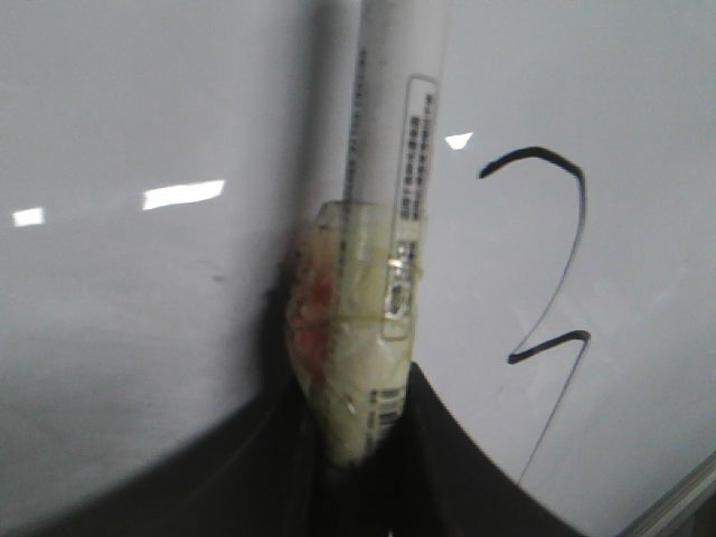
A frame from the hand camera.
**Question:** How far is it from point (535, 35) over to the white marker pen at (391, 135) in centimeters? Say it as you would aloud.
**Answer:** eight centimetres

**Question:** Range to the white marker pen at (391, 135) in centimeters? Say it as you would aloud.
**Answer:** eight centimetres

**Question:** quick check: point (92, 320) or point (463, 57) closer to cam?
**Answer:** point (92, 320)

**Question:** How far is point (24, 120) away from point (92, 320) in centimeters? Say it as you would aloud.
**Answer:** three centimetres

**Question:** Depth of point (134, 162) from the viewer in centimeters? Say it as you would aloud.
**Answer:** nine centimetres

